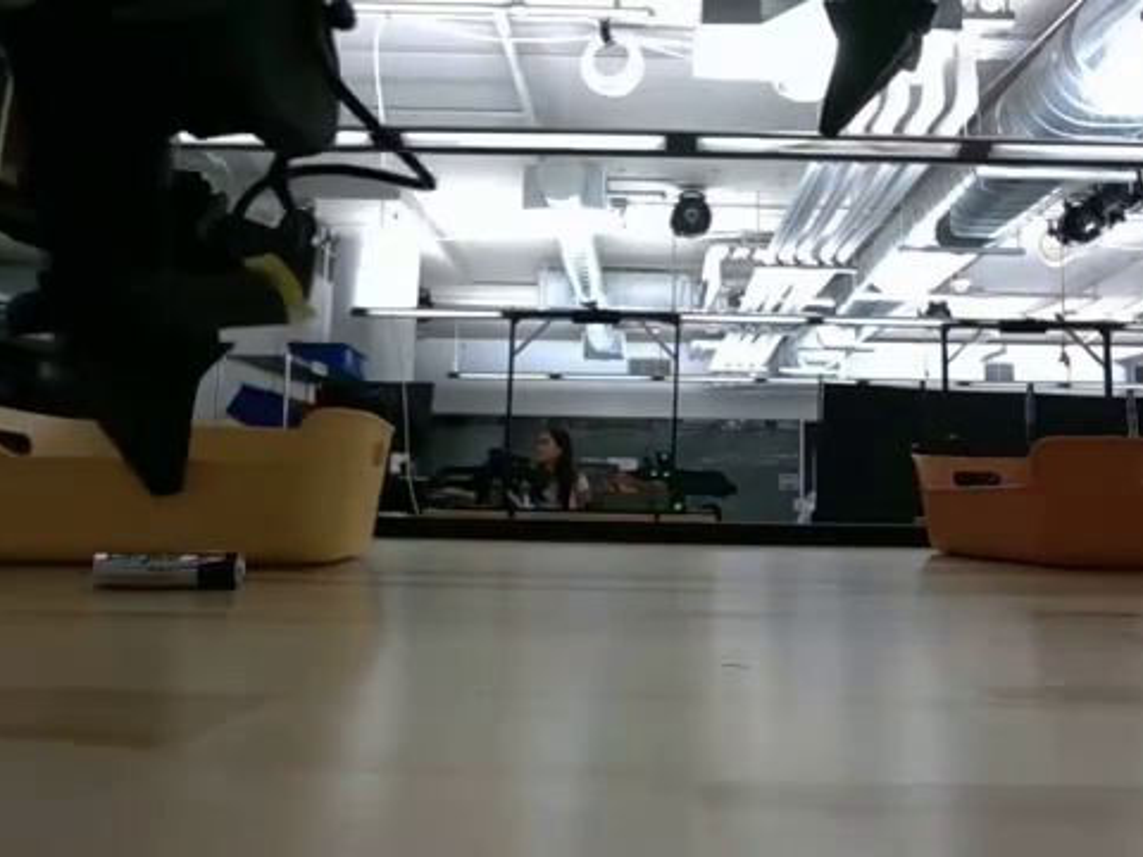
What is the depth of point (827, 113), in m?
0.53
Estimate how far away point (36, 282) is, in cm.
34.0
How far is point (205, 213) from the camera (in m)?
0.35
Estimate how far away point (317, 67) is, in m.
0.32
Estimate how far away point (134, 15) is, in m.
0.30
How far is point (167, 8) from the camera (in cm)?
29.2
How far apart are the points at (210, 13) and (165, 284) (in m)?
0.10
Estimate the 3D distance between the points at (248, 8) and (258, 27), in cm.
0.7
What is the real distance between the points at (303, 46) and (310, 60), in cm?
0.6
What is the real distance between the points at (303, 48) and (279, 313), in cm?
10.8
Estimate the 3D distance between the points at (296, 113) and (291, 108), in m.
0.003
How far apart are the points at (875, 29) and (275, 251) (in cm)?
38.6
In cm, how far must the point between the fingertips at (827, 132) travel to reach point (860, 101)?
2.8
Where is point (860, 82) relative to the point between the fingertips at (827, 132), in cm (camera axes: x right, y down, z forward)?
1.6, -2.4, -2.4
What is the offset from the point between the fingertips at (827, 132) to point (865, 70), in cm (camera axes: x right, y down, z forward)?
1.8, -3.0, -2.8
